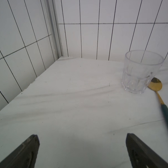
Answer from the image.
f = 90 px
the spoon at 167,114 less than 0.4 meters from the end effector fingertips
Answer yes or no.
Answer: yes
